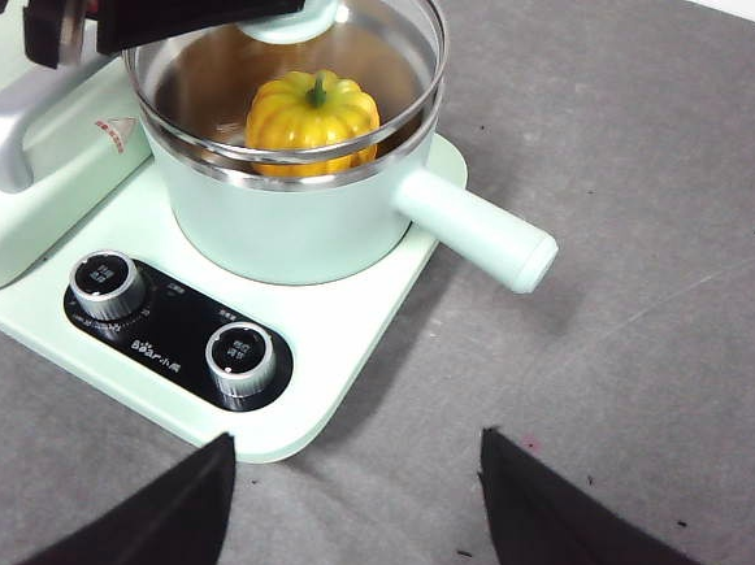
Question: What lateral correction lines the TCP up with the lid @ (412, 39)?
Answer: 2.9 cm to the right, roughly.

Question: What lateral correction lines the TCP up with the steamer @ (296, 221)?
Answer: 3.0 cm to the left, roughly.

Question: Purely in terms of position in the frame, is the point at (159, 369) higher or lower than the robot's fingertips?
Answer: In the frame, the point at (159, 369) appears higher than the robot's fingertips.

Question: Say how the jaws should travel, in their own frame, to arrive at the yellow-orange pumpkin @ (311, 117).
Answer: Move the gripper 2.6 cm to the left, 5.3 cm up and 24.5 cm forward.

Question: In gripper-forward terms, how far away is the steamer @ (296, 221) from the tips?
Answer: Around 17.6 cm forward.

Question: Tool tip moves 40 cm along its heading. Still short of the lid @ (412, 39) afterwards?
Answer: no

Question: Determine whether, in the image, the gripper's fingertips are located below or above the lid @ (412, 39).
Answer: In the image, the gripper's fingertips are below the lid @ (412, 39).

